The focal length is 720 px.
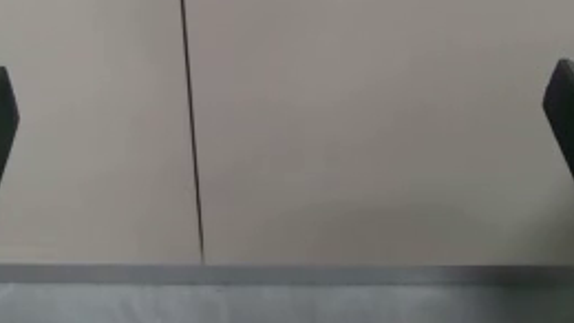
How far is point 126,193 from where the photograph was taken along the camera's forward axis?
646 mm

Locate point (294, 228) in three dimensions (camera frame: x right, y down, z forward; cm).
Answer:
(0.5, 6.2, 69.4)

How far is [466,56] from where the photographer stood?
54.9 centimetres

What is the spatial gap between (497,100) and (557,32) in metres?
0.07

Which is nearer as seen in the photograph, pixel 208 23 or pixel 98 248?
pixel 208 23

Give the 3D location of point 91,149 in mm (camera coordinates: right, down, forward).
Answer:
(-167, -11, 603)

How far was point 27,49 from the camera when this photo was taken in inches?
20.58

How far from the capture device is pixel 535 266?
82.6 cm

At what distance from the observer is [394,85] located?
1.855 feet

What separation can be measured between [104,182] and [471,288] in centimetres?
44.6

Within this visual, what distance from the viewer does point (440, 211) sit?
68.3cm

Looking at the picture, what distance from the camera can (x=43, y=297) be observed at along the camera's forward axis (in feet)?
2.65

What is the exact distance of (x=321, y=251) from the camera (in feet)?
2.36

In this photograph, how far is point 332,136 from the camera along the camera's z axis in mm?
603

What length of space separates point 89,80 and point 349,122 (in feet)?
0.69

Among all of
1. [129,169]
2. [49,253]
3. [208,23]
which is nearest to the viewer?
[208,23]

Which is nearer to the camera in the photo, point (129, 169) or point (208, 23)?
point (208, 23)

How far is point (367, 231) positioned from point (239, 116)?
0.19 meters

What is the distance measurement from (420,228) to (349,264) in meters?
0.08

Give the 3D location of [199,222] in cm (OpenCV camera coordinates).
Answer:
(-8.4, 5.6, 68.1)

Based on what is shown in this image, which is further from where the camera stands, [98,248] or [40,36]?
[98,248]

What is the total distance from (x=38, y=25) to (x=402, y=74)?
0.901 feet

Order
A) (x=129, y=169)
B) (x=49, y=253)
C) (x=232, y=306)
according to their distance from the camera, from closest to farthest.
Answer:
(x=129, y=169) → (x=49, y=253) → (x=232, y=306)
